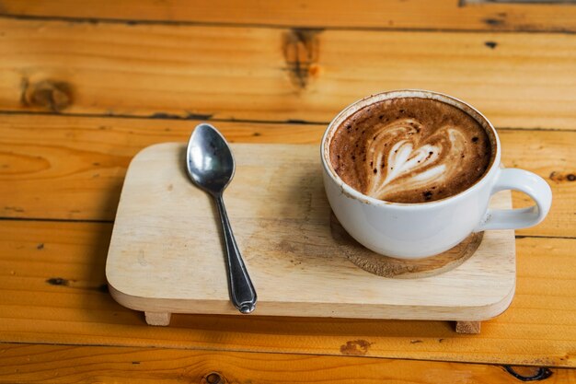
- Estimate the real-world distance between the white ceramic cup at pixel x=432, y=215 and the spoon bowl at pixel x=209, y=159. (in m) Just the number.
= 0.164
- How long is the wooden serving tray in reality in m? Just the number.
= 0.226
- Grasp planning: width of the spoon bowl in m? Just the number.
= 0.028
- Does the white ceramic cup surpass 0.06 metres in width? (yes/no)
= yes
